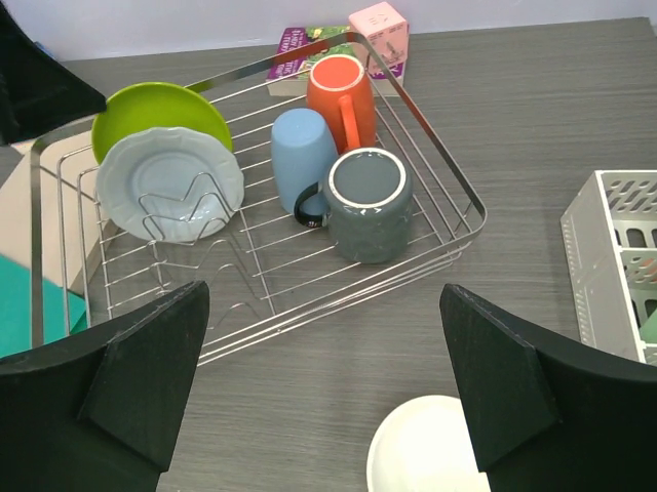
[request] Tell me the distance from the viewpoint to point (140, 198).
A. 0.418 m B. 0.241 m
[reply] A.
[request] Tell me the distance from the viewpoint to point (550, 373).
A. 0.008 m B. 0.075 m C. 0.017 m D. 0.036 m
[reply] B.
[request] Tell me the distance from the viewpoint to point (609, 138).
A. 2.148 m B. 0.227 m C. 1.016 m D. 0.480 m
[reply] D.
[request] Tell me the distance from the viewpoint to point (315, 356).
A. 0.415 m B. 0.605 m
[reply] A.
[request] Tell me the distance from the viewpoint to point (257, 425).
A. 0.727 m B. 0.115 m C. 0.393 m D. 0.212 m
[reply] C.
[request] Tell me the distance from the viewpoint to point (263, 187).
A. 0.291 m B. 0.529 m
[reply] B.
